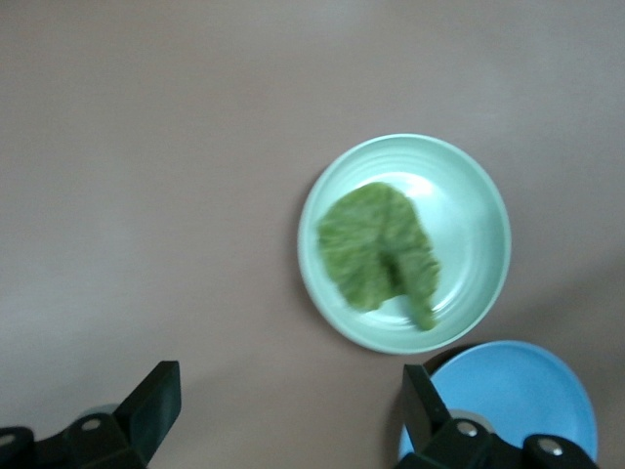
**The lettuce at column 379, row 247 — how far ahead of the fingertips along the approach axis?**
181 mm

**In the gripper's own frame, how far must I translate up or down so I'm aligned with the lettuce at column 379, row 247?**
up by 39 mm

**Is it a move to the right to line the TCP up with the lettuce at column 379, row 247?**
yes

